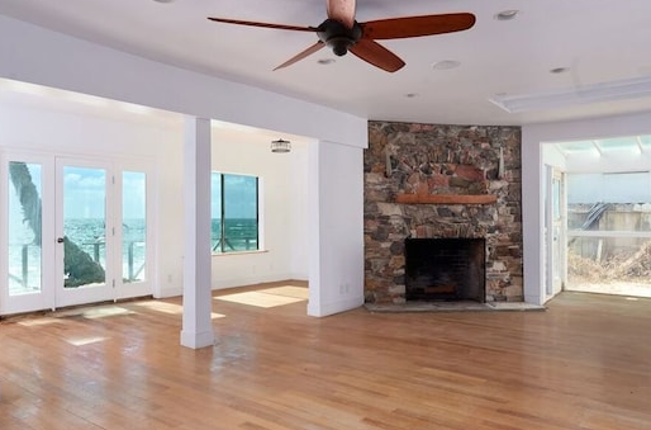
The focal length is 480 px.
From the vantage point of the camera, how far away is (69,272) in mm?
6636

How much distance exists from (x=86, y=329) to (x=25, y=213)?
73.5 inches

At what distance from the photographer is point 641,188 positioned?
25.6 feet

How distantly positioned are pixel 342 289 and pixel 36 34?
4.54 m

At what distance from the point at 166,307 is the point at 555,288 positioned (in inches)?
242

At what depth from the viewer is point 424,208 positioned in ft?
23.3

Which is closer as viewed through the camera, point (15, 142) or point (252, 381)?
point (252, 381)

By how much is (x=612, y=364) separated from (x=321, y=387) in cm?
259

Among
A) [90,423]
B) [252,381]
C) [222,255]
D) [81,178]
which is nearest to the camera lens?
[90,423]

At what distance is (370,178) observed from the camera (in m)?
6.97

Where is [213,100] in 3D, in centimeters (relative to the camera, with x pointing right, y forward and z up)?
(-112, 478, 114)

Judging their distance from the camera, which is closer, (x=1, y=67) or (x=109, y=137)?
(x=1, y=67)

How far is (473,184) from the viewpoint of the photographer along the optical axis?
7.22 meters

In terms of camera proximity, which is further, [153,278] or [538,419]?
[153,278]

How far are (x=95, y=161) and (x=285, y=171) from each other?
3.80 metres

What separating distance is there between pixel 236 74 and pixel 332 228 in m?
2.54

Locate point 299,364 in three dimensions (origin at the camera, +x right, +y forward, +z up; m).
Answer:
(-0.23, 4.24, -1.31)

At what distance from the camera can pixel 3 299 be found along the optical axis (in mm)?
5996

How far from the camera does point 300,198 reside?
9810mm

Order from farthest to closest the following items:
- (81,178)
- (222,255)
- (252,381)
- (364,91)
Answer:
(222,255) > (81,178) > (364,91) > (252,381)

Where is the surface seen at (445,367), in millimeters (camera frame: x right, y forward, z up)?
(1033, 4161, -1309)

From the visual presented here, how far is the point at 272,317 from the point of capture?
619 centimetres

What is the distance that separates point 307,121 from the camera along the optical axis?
5.86 metres
